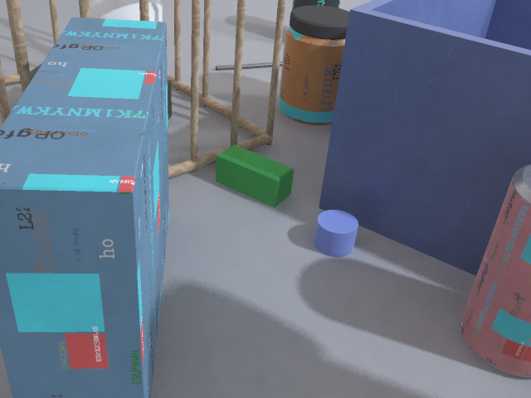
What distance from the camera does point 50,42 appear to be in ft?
2.576

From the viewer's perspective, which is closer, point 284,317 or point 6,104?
point 284,317

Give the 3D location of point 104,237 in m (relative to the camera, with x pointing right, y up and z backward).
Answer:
(-0.064, -0.015, -0.230)

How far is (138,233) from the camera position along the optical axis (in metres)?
0.245

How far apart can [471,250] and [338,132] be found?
5.31 inches

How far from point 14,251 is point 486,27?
2.183ft

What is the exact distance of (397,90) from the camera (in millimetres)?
418

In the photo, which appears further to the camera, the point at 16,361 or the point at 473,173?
the point at 473,173

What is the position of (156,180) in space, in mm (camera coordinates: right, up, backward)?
(-62, 11, -334)

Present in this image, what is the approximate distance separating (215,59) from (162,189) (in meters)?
0.437

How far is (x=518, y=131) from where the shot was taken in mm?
381

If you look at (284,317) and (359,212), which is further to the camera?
(359,212)

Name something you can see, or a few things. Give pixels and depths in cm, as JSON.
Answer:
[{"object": "cylinder", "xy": [335, 233], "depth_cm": 43.8}, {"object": "jar", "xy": [312, 63], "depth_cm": 59.6}]

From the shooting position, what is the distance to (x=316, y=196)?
0.520 meters

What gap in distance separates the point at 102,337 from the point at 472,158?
27.6 centimetres

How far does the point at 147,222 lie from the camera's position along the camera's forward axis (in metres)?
0.283

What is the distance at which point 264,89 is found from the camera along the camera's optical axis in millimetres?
710

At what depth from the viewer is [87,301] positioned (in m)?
0.248
